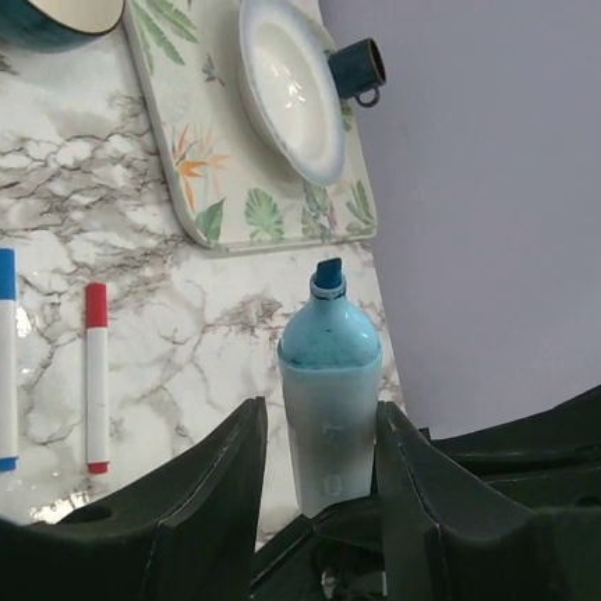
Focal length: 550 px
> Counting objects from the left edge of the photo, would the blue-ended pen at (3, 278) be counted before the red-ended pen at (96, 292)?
yes
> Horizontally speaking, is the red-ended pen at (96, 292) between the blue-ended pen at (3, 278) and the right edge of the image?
yes
